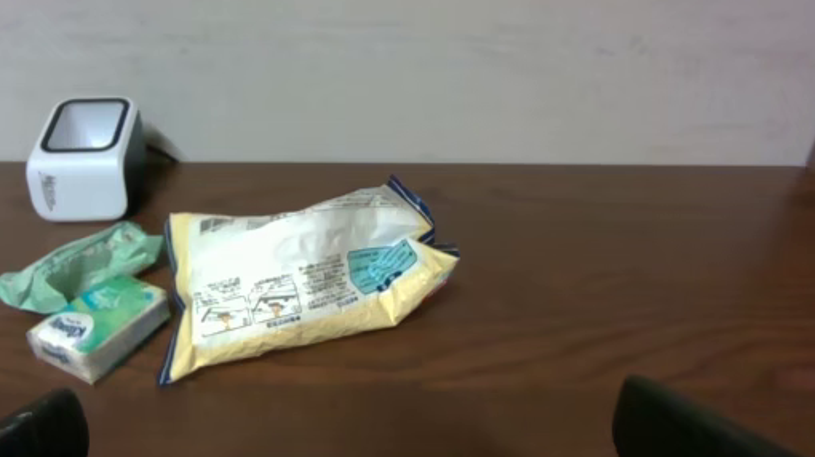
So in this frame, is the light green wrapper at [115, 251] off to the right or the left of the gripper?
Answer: Left
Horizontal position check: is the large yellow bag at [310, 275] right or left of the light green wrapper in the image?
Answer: Right
